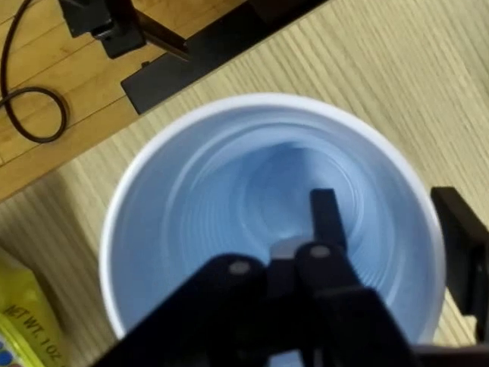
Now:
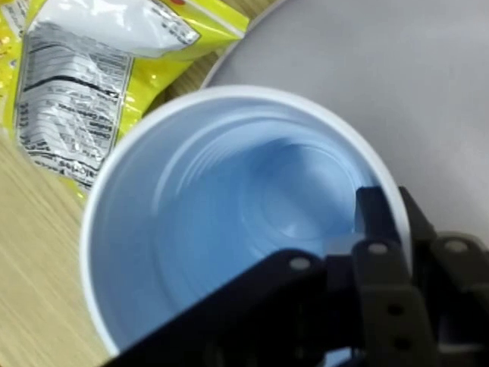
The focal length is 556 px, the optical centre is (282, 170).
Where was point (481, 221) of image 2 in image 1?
out of view
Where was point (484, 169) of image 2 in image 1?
out of view
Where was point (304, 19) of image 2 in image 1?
hidden
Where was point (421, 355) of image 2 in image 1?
on the gripper
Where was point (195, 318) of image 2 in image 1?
on the gripper
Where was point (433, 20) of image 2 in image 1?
out of view
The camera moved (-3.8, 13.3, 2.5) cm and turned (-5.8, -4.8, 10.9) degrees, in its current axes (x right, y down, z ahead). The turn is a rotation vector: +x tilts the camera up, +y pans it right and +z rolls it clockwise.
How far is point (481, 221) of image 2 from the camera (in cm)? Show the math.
Match in image 1: out of view, so can't triangulate
Depth by eye ≈ 26.3 cm
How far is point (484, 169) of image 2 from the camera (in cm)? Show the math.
Match in image 1: out of view, so can't triangulate
Depth by eye ≈ 25.8 cm
